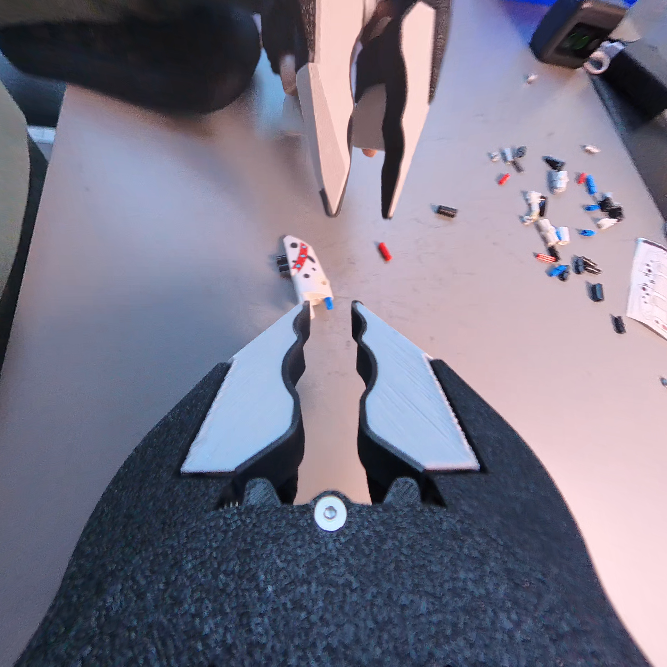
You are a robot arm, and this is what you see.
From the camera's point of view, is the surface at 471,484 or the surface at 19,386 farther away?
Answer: The surface at 19,386 is further away.
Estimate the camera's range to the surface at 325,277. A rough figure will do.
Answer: Roughly 20 cm.
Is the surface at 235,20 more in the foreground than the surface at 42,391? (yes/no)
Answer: no
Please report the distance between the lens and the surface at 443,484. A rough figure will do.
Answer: Close to 6 cm.
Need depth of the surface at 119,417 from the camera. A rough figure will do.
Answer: Looks like 15 cm.
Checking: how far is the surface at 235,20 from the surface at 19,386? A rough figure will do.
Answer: It's about 31 cm.
